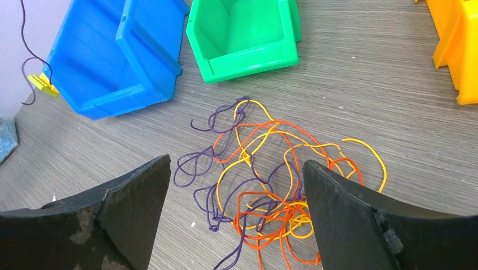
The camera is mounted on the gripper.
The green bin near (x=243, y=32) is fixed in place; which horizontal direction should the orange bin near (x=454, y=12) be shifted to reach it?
Left
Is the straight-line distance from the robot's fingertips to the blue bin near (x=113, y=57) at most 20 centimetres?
Nope
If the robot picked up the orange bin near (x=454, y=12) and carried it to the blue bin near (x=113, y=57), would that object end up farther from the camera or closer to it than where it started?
Farther
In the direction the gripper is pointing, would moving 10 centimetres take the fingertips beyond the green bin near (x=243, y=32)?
Nope
